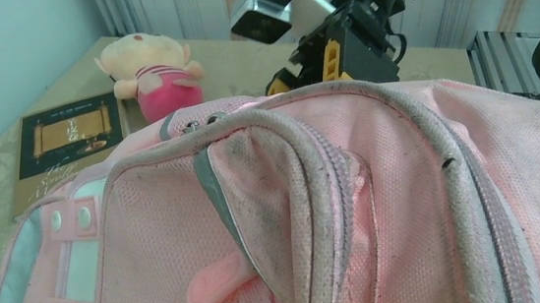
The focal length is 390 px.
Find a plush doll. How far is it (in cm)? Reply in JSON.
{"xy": [151, 69], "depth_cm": 52.7}
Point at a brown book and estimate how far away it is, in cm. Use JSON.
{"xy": [69, 138], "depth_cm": 52.6}
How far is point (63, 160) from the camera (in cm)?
49.5
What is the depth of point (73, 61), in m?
0.768
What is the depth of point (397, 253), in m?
0.126
